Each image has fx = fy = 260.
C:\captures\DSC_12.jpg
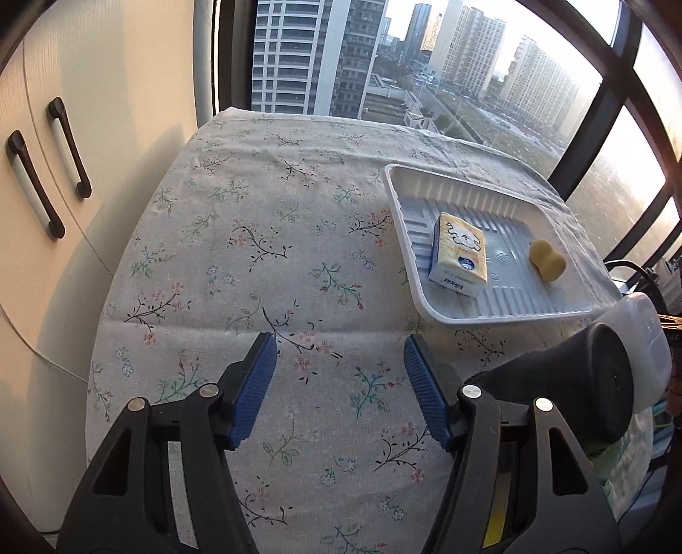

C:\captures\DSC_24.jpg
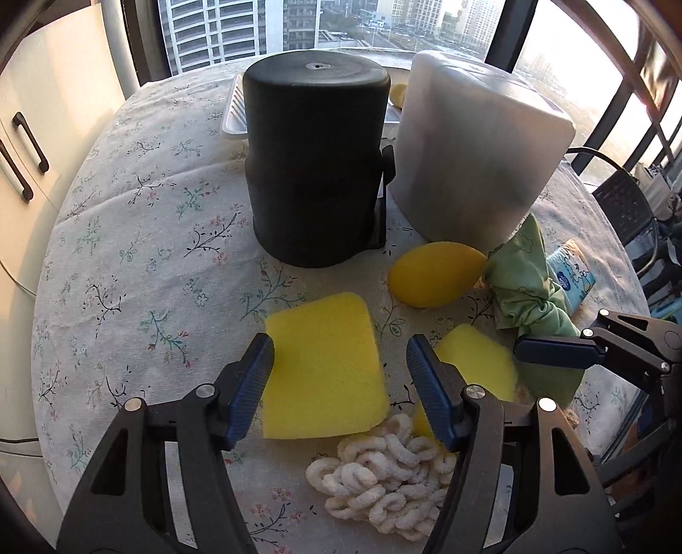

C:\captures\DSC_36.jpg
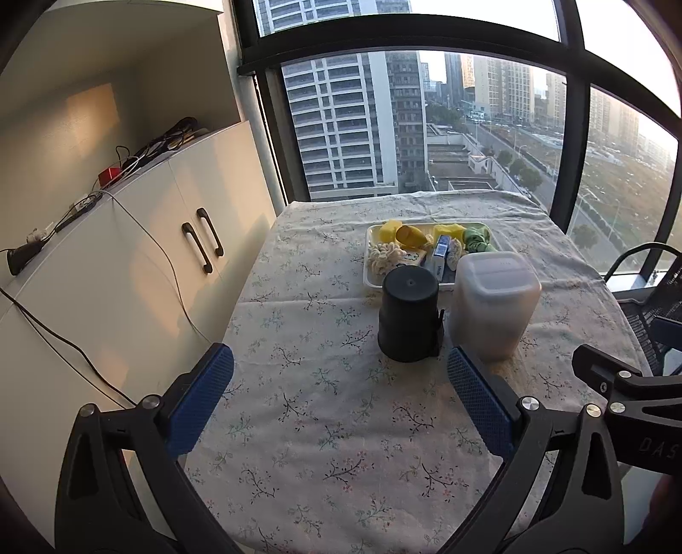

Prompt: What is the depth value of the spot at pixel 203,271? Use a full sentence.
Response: The spot at pixel 203,271 lies at roughly 0.529 meters from the camera.

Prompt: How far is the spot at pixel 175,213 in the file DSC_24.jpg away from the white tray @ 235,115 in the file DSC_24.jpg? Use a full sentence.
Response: As the crow flies, the spot at pixel 175,213 in the file DSC_24.jpg to the white tray @ 235,115 in the file DSC_24.jpg is 0.117 meters.

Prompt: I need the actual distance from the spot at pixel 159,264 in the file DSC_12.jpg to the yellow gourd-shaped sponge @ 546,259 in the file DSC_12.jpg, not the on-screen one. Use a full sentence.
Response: From the spot at pixel 159,264 in the file DSC_12.jpg to the yellow gourd-shaped sponge @ 546,259 in the file DSC_12.jpg it is 0.407 meters.

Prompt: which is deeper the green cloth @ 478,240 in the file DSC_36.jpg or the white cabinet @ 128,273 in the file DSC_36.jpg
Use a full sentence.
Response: Of the green cloth @ 478,240 in the file DSC_36.jpg and the white cabinet @ 128,273 in the file DSC_36.jpg, the more distant from the viewpoint is the green cloth.

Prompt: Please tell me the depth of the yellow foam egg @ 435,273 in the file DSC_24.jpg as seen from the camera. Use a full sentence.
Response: Measured from the camera, the yellow foam egg @ 435,273 in the file DSC_24.jpg is 0.140 meters away.

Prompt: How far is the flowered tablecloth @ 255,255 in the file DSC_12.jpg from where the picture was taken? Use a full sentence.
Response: From where the picture was taken, the flowered tablecloth @ 255,255 in the file DSC_12.jpg is about 0.210 meters away.

